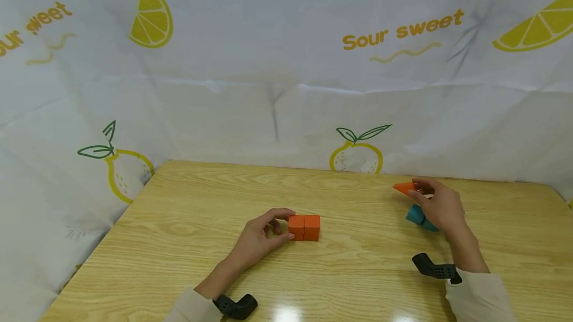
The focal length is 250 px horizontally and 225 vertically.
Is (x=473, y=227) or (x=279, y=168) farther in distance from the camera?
(x=279, y=168)

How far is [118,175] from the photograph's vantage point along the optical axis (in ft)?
1.87

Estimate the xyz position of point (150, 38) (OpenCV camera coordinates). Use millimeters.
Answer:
(-236, -237, 441)

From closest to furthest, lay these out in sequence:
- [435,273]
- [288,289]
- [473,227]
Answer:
[435,273]
[288,289]
[473,227]

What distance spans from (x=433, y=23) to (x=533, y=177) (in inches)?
20.11

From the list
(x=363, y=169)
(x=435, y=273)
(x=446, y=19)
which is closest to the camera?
(x=446, y=19)

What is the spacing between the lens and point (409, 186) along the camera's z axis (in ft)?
1.71

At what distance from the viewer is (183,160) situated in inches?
28.06

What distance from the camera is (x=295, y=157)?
64.5cm

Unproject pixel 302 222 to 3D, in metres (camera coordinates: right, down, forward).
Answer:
(0.031, 0.130, 0.481)

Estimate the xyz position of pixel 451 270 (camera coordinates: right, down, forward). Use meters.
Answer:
(0.257, 0.189, 0.385)

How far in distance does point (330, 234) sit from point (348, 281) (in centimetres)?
10.1

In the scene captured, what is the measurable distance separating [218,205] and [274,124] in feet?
0.80

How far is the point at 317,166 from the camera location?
25.86 inches

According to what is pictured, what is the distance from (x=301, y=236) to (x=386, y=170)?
29.9 cm

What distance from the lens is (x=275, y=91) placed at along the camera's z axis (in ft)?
1.59

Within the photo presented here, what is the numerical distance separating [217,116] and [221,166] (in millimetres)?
183

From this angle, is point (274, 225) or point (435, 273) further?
point (274, 225)

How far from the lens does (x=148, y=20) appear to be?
0.42 meters

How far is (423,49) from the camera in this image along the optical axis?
0.37m

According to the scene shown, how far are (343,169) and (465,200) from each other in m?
0.29

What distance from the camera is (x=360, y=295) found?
17.02 inches

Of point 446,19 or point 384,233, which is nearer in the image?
point 446,19
